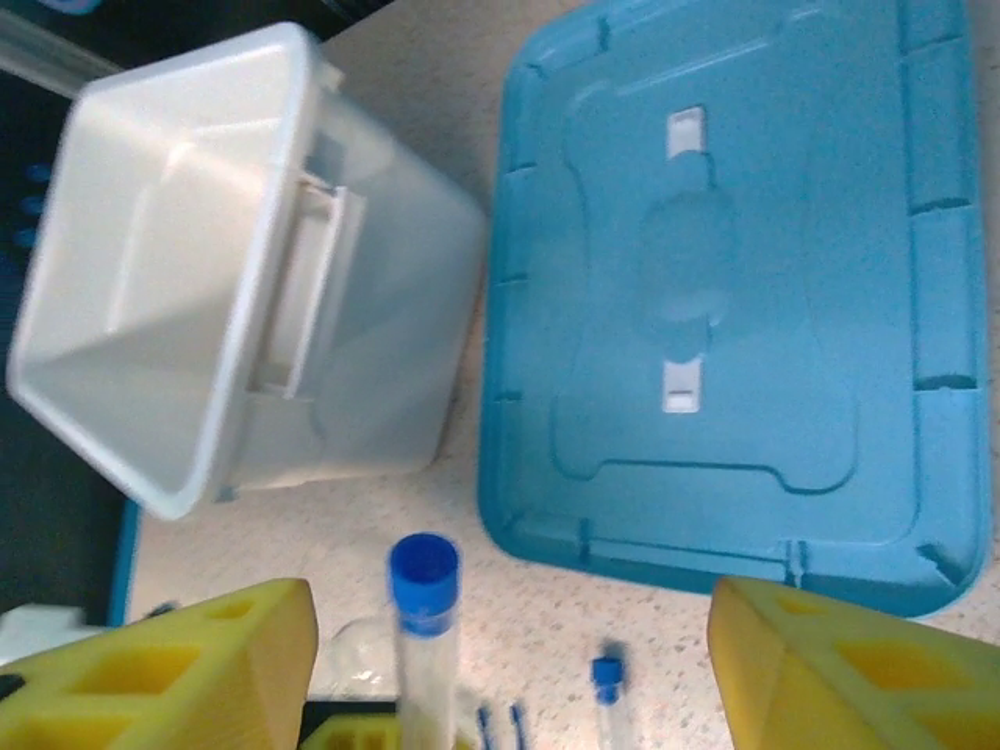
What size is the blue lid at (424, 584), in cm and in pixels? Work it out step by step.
Physical span: about 2.1 cm
Opposite edges: (424, 533), (424, 635)
Apparent span = 635 - 533 = 102 px
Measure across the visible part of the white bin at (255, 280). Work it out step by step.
Physical span: about 20.7 cm
Opposite edges: (199, 500), (312, 40)
Apparent span = sqrt((312 - 199)^2 + (500 - 40)^2) = 474 px
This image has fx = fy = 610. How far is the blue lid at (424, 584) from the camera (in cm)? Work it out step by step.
Distance from the camera = focal length * physical span / apparent span = 610 * 2.1 / 102 = 12.6 cm
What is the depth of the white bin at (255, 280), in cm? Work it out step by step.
Distance from the camera = focal length * physical span / apparent span = 610 * 20.7 / 474 = 26.6 cm
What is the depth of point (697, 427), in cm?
30.4
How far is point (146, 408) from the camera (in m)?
0.440
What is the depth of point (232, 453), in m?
0.278
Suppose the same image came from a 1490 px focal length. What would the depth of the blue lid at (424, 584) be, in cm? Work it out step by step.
Distance from the camera = focal length * physical span / apparent span = 1490 * 2.1 / 102 = 30.7 cm
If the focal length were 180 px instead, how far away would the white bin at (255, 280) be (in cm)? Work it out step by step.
Distance from the camera = focal length * physical span / apparent span = 180 * 20.7 / 474 = 7.9 cm
